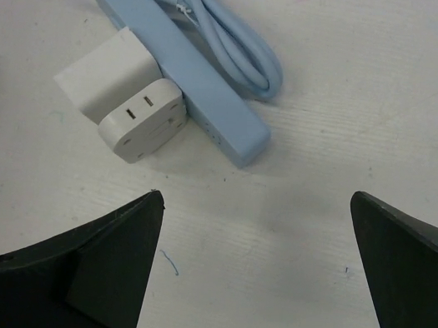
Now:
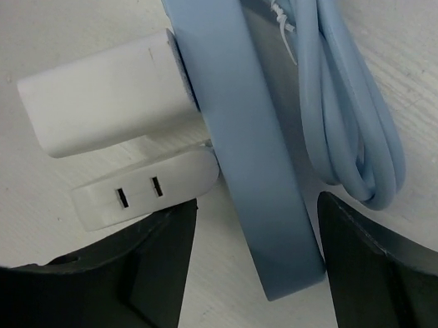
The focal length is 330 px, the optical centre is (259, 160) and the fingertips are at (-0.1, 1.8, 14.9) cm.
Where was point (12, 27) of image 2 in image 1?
[16, 92]
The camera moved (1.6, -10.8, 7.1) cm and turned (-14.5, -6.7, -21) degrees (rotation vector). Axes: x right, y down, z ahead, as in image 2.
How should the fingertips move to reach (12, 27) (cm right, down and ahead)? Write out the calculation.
Match in image 1: (16, 92)
Lens distortion: small
With the camera's turn undone = (16, 92) rotated by (14.5, 6.7, 21) degrees = (102, -75)
Parallax in y = -75 - 27 = -102 px
Pixels from centre = -75 - 160 = -235 px
Depth = (focal length × move down - pixels from centre × move ahead) / parallax = (330 × (-10.8) - (-235) × 7.1) / (-102) = (-3564 - (-1668.5)) / (-102) = -1895.5 / (-102) = 18.6 cm
Right of the camera ≈ -14.2 cm
Down from the camera ≈ -7.6 cm
Offset = (right, down, depth) - fingertips = (-14.2, -7.6, 18.6) - (-0.1, 1.8, 14.9) = (-14.1, -9.4, 3.7) cm
Is that point where the fingertips would close? no
